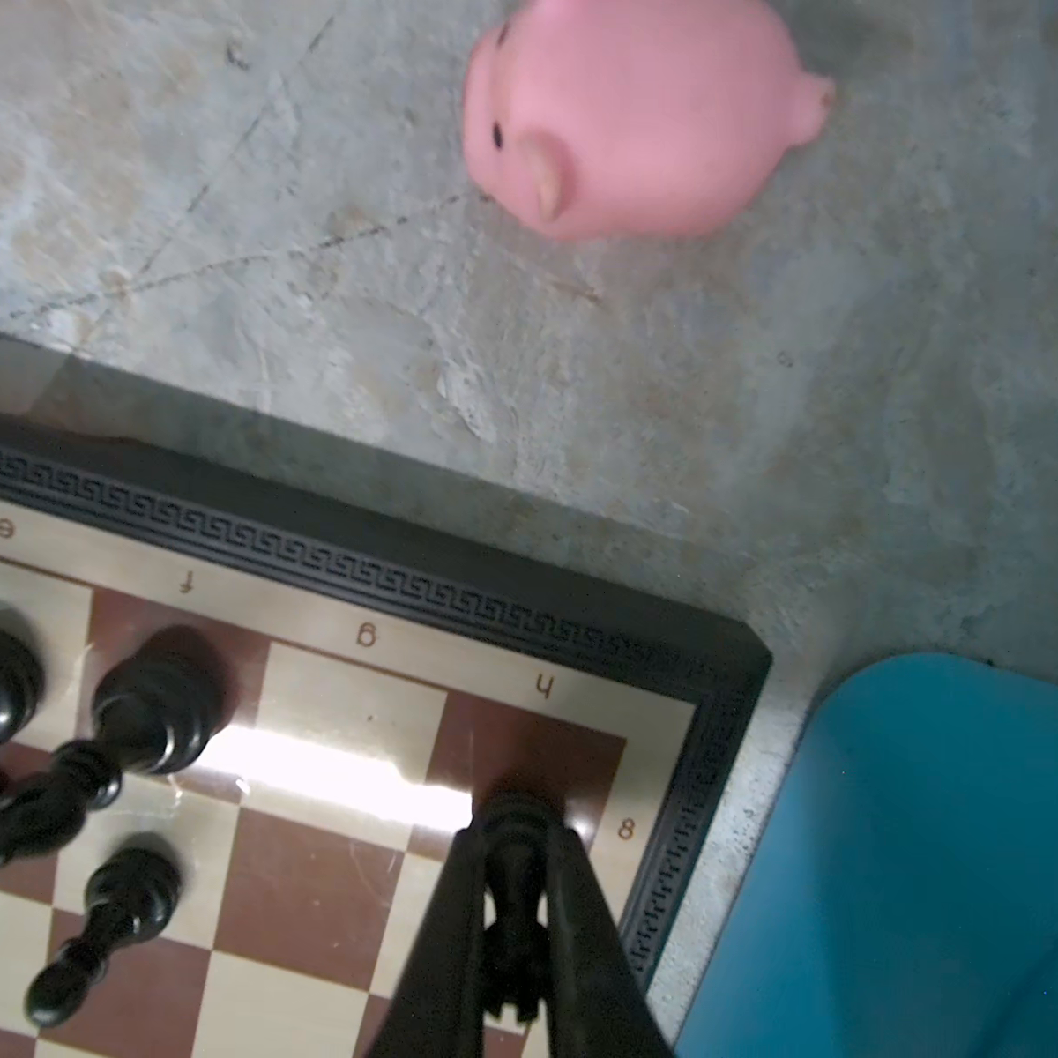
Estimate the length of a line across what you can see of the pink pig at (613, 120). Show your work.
True span ≈ 4.8 cm
Edge pixels: (463, 120), (826, 120)
Apparent span = 826 - 463 = 363 px
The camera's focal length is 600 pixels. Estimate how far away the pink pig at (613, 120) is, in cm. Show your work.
Depth = focal length * true span / apparent span = 600 * 4.8 / 363 = 7.9 cm
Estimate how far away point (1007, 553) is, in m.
0.111
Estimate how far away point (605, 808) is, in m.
0.106
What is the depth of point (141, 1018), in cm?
11.7
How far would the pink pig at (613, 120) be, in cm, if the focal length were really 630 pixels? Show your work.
Depth = focal length * true span / apparent span = 630 * 4.8 / 363 = 8.3 cm
